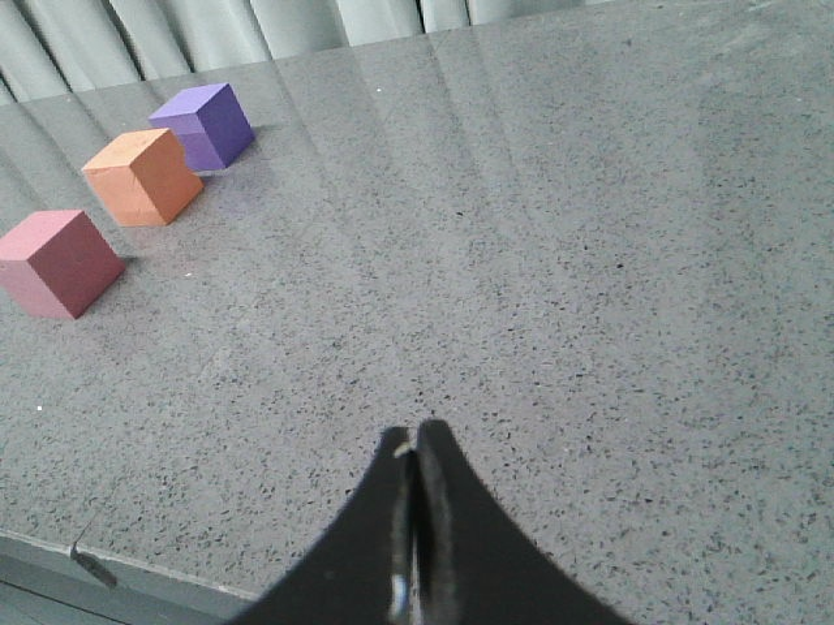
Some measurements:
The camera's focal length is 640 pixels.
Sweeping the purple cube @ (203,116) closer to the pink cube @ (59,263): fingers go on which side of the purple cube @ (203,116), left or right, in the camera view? right
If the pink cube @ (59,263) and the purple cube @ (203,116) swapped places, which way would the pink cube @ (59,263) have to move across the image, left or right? right
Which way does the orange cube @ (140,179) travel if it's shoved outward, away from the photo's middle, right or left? left
